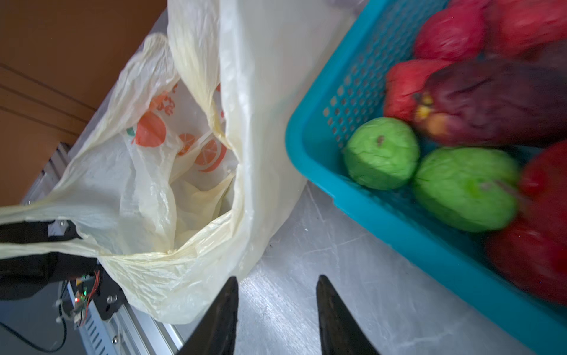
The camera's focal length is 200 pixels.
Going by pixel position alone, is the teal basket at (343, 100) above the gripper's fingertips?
Yes
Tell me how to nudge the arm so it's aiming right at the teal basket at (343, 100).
Right 5.5 centimeters, up 6.4 centimeters
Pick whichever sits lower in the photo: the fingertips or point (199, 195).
The fingertips
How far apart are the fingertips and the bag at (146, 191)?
Approximately 20.7 centimeters
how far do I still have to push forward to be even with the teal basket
Approximately 11.9 centimeters
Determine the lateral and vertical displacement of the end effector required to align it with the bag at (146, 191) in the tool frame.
Left 15.4 centimeters, down 3.2 centimeters
